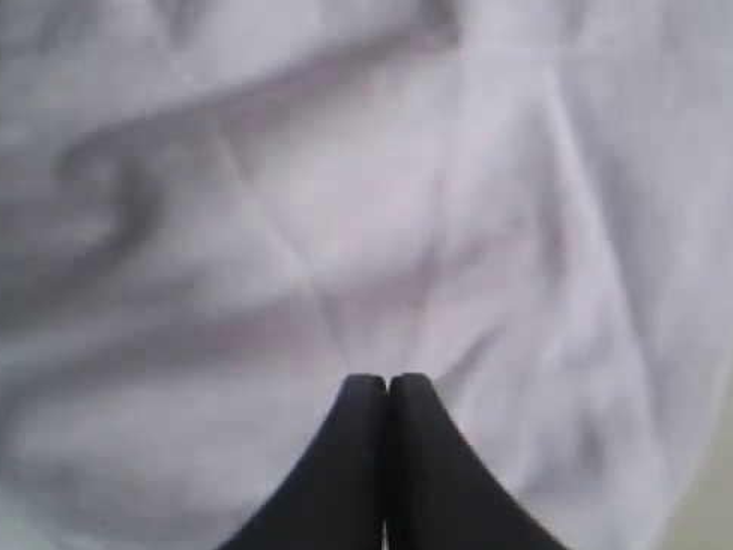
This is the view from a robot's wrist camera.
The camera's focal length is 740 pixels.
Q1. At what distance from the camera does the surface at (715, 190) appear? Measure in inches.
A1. Roughly 5.8in

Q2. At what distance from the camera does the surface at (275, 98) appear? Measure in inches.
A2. Roughly 6.1in

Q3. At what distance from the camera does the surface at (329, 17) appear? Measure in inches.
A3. Roughly 6.0in

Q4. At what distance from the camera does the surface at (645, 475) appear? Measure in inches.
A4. Roughly 5.9in

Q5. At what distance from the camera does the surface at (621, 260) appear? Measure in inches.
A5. Roughly 5.9in

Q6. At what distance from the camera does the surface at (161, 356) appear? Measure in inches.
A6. Roughly 6.3in

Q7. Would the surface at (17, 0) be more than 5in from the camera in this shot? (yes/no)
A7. Yes

